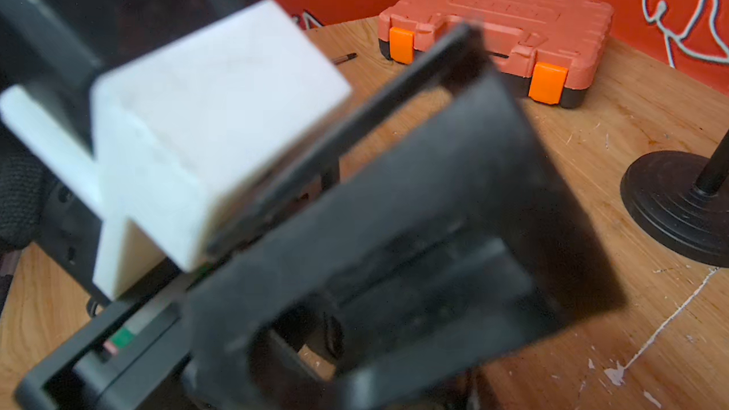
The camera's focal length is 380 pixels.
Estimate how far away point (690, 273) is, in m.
0.286
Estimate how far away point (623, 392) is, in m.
0.226
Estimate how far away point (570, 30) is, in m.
0.457
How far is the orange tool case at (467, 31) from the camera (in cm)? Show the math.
Physical size: about 27.1 cm
Edges: (380, 14), (601, 58)
Size in the image = sqrt((601 - 380)^2 + (58 - 14)^2) = 225 px
Distance = focal length * physical size / size in the image = 380 * 27.1 / 225 = 45.8 cm
